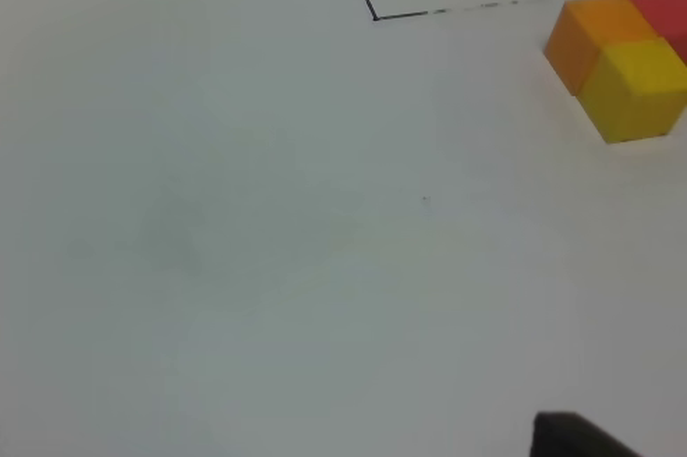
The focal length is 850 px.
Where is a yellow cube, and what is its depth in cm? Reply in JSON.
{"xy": [633, 96], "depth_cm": 44.3}
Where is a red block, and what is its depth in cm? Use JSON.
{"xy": [664, 6], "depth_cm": 47.7}
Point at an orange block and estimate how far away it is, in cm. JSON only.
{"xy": [592, 24], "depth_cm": 47.0}
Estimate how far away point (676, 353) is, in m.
0.392
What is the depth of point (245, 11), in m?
0.533
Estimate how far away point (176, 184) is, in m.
0.451
